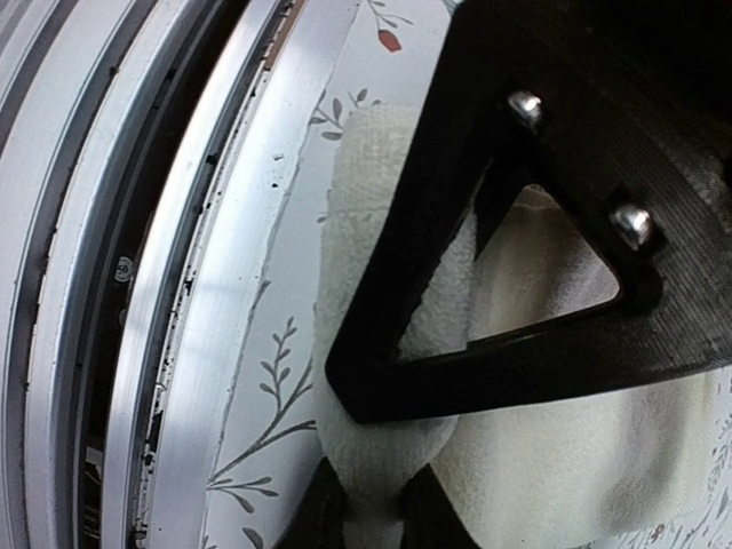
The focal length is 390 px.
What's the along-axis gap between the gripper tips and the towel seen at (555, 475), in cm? About 0.8 cm
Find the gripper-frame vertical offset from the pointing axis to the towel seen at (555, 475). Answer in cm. 2.3 cm down
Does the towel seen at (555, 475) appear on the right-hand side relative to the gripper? Yes
